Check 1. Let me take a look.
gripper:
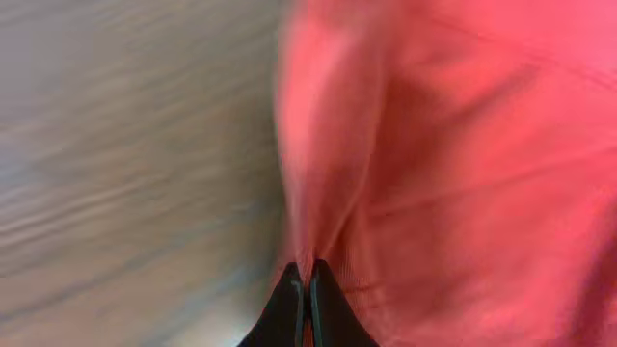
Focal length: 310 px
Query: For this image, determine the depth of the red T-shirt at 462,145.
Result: Roughly 120 mm
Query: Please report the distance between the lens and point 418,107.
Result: Roughly 124 mm
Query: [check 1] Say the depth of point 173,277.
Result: Roughly 128 mm
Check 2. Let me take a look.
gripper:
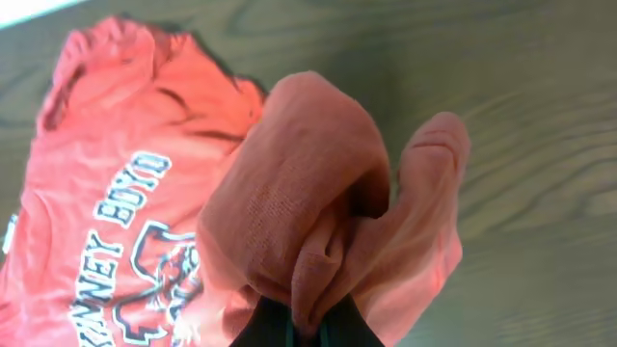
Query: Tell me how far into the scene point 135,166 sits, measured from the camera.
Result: Roughly 335 mm
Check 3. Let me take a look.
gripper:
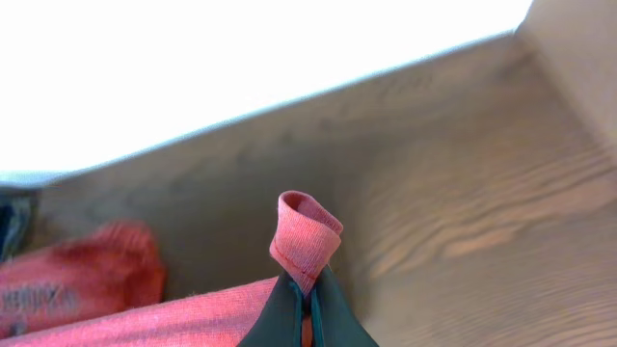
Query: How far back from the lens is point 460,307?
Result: Roughly 412 mm
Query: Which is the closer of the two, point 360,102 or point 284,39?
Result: Point 284,39
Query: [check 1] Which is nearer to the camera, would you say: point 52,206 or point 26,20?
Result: Point 52,206
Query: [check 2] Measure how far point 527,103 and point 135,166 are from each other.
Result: Roughly 389 mm
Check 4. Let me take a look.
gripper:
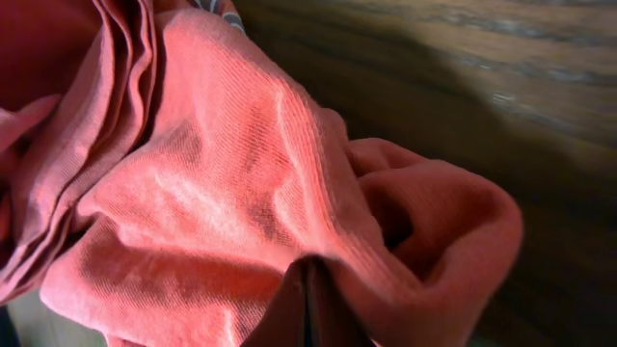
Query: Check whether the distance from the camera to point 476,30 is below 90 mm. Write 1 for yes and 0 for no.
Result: 1
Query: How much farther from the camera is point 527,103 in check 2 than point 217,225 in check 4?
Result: 163 mm
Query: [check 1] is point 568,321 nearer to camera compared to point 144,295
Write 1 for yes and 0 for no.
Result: 1
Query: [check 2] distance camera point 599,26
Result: Roughly 271 mm
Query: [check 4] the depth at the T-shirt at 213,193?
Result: Roughly 111 mm
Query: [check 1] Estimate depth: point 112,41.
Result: Roughly 153 mm
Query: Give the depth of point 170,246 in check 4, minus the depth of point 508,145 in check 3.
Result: -353 mm
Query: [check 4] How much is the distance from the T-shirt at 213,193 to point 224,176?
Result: Roughly 8 mm
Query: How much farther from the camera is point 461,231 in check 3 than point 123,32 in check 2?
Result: 99 mm
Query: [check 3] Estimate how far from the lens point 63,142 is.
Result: Roughly 573 mm
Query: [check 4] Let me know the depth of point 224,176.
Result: Roughly 108 mm
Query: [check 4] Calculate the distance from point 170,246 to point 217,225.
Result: Roughly 29 mm
